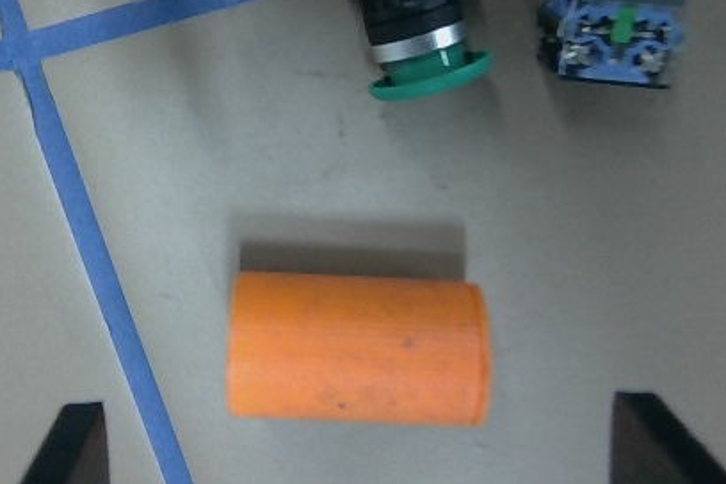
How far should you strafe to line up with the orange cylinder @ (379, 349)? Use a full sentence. The side offset from the fingertips to the orange cylinder @ (379, 349) works out to 1.5 cm right.
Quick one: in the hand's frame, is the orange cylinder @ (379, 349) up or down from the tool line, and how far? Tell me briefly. Move the gripper 2.2 cm down.
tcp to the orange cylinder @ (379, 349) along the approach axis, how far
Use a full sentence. Counting only the direction the gripper points, the orange cylinder @ (379, 349) is ahead of the jaw tips by 8.8 cm.
